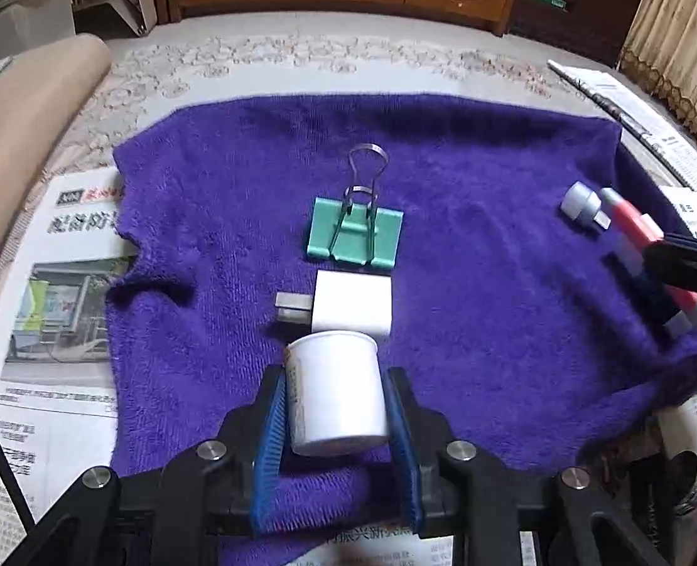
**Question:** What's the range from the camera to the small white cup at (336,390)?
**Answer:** I'd estimate 0.101 m.

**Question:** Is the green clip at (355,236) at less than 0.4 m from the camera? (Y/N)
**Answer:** Y.

